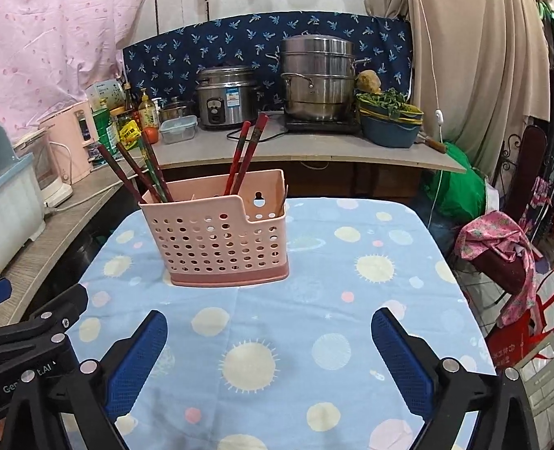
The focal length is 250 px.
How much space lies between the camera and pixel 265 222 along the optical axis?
31.0 centimetres

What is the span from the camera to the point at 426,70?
84.8 cm

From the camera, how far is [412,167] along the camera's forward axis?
2.656 ft

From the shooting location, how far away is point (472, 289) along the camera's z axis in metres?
1.18

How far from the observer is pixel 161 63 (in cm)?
100.1

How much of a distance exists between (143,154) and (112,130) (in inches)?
26.60

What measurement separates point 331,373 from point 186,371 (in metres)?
0.17

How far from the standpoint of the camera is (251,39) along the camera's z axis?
0.94 m

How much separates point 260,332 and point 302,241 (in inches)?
7.39

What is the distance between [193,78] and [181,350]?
1241mm

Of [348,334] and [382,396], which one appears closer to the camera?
[382,396]

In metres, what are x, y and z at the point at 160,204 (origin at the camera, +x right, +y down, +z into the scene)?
(-0.140, -0.026, 0.283)

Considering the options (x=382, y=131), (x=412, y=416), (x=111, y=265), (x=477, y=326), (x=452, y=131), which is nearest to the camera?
(x=412, y=416)

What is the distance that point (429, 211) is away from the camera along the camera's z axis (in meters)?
0.93

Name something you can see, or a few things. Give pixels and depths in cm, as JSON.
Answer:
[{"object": "stacked steel steamer", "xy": [319, 79], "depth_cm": 74.7}, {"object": "pink perforated utensil holder", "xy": [223, 242], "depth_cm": 31.9}, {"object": "rice cooker", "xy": [225, 95], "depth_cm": 86.0}]

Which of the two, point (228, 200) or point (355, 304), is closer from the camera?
point (228, 200)

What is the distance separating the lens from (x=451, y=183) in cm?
81.0

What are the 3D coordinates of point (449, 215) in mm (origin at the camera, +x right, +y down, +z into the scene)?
(713, -52, 870)
